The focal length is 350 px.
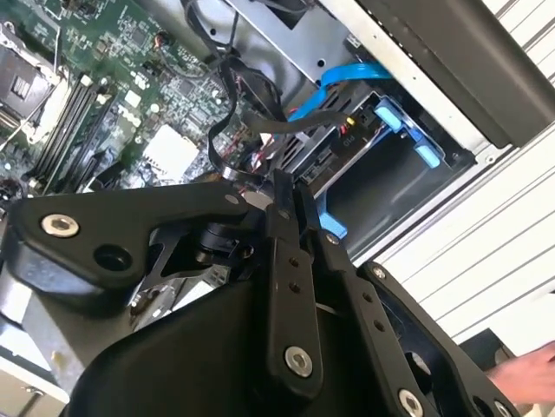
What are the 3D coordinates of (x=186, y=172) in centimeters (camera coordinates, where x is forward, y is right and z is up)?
(36.8, -9.7, 3.7)

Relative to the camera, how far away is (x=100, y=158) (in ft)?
1.226

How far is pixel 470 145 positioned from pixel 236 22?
0.216 metres

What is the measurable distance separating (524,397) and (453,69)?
2.090 feet

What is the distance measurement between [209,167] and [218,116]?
54mm

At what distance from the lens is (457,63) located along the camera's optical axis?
16.2cm

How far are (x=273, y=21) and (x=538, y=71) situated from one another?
155 millimetres

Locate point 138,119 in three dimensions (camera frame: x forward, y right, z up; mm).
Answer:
(352, -142, 90)

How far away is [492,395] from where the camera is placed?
0.282 ft

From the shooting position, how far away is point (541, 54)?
296mm

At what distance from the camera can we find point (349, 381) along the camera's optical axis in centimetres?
7.7

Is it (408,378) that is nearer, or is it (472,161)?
(408,378)

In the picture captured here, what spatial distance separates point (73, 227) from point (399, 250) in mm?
389

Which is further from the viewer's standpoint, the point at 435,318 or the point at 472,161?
the point at 435,318

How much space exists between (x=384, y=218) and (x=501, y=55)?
11.3cm

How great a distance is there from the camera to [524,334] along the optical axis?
561 millimetres

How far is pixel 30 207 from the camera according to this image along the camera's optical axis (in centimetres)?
7.2

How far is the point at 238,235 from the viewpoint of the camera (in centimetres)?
11.4

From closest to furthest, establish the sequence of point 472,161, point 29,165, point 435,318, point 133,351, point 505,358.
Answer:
point 133,351 → point 472,161 → point 29,165 → point 435,318 → point 505,358

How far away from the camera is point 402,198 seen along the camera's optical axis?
232 mm

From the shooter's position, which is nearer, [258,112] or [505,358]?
[258,112]

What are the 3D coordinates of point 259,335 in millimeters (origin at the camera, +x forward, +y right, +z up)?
(73, -4, -27)

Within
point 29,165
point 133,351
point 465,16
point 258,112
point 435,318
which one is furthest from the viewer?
point 435,318
